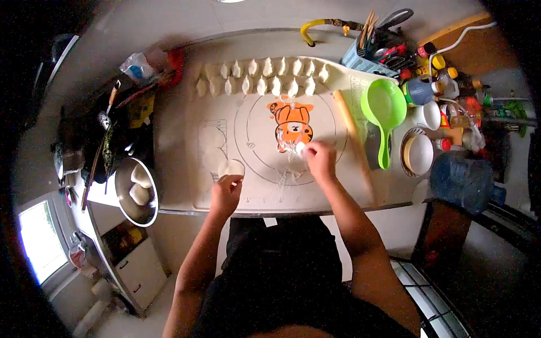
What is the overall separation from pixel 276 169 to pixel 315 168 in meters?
0.14

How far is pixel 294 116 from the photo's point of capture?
491 mm

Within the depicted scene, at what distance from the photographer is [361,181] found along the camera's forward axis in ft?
1.65

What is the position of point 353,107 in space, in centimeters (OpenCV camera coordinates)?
(23.4, -20.1, 47.6)

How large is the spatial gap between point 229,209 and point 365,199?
0.42 metres

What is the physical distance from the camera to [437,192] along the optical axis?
19.54 inches

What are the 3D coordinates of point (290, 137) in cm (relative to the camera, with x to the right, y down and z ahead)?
(3.4, -10.3, 50.1)

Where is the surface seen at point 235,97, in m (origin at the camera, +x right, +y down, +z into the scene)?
(-0.128, -0.225, 0.473)

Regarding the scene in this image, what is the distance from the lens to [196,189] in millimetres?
529

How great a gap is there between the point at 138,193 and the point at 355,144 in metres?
0.76

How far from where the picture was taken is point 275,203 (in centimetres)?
53.4

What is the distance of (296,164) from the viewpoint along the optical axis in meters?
0.51

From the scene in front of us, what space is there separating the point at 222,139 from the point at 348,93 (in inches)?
16.53

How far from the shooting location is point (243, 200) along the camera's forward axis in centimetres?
53.5

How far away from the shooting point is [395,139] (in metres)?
0.49

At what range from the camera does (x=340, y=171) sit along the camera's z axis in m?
0.51

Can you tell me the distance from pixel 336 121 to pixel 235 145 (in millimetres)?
315
